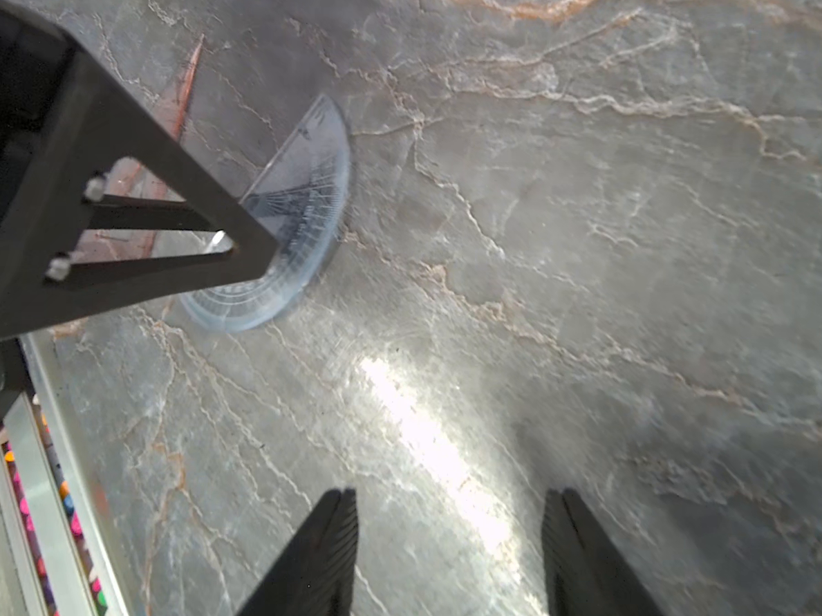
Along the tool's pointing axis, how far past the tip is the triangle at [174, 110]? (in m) About 0.179m.
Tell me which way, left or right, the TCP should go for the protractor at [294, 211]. Left.
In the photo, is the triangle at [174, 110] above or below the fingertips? Above.
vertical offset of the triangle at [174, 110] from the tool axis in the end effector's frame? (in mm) Up 44mm.
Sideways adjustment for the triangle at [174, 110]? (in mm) Left 140mm.
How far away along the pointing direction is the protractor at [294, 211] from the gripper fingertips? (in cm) About 11.5cm.
